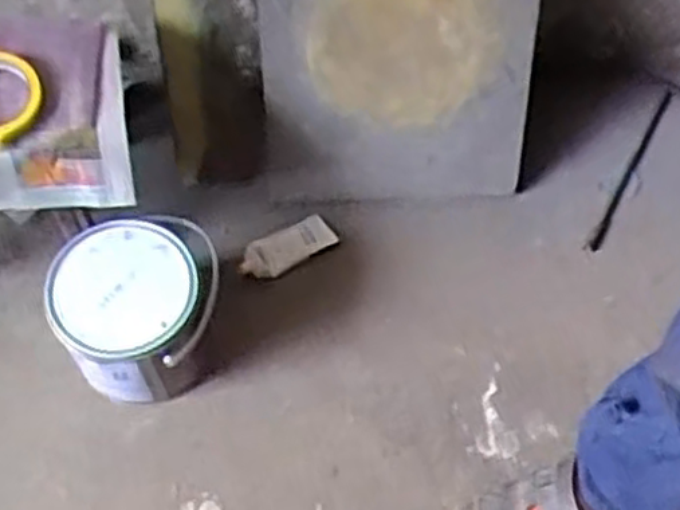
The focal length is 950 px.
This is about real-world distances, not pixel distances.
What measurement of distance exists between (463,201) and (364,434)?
315mm

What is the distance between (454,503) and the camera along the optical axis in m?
1.031

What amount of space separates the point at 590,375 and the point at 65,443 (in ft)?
1.991

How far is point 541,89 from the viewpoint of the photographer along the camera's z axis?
45.60 inches

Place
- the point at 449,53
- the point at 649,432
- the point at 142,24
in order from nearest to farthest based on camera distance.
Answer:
the point at 649,432
the point at 449,53
the point at 142,24

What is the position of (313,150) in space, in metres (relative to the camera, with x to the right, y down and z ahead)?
(-0.031, -0.121, 1.108)

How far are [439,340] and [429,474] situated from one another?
0.171 metres

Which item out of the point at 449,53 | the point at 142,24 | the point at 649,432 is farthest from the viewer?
the point at 142,24

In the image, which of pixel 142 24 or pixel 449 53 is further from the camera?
pixel 142 24

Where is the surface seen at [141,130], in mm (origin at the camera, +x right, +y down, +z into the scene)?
(-244, -153, 1181)

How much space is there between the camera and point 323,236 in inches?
45.70

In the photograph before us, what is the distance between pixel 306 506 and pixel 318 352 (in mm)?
188

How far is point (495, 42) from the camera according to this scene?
1091 mm

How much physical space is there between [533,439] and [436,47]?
454 mm

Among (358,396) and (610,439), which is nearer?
(610,439)

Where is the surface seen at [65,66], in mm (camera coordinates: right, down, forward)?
(-270, -185, 944)

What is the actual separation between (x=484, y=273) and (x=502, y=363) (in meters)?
0.129

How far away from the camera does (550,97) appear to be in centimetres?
117.8

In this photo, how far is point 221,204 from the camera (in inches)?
45.68

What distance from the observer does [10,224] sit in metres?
1.097

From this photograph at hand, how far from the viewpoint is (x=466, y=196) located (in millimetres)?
1182

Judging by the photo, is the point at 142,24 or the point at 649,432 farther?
the point at 142,24

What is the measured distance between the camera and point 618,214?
4.103 ft
